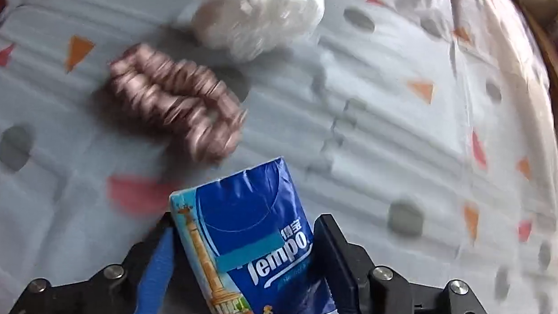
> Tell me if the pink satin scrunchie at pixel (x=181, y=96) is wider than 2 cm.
Yes.
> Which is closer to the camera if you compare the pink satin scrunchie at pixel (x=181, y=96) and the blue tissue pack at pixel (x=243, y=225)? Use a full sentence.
In this photo, of the pink satin scrunchie at pixel (x=181, y=96) and the blue tissue pack at pixel (x=243, y=225), the one closer to the camera is the blue tissue pack.
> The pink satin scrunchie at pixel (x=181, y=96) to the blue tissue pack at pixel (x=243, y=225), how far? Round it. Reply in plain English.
Straight-line distance, the pink satin scrunchie at pixel (x=181, y=96) to the blue tissue pack at pixel (x=243, y=225): 8 cm.
